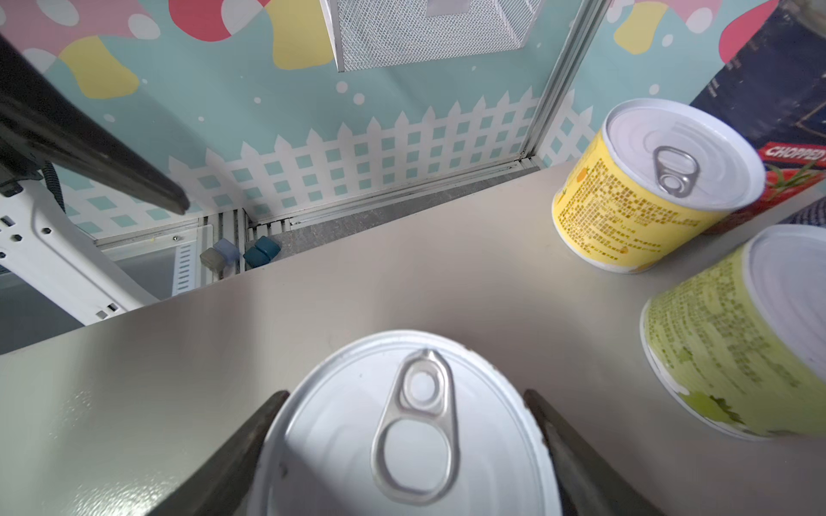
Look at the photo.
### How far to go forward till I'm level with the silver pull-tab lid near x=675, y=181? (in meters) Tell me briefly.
Close to 0.074 m.

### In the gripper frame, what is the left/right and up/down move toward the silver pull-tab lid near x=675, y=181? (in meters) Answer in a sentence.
The offset is 0.131 m to the right and 0.051 m up.

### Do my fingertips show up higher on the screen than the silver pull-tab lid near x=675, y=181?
No.

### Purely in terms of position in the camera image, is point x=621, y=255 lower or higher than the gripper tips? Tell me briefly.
In the camera image, point x=621, y=255 appears higher than the gripper tips.

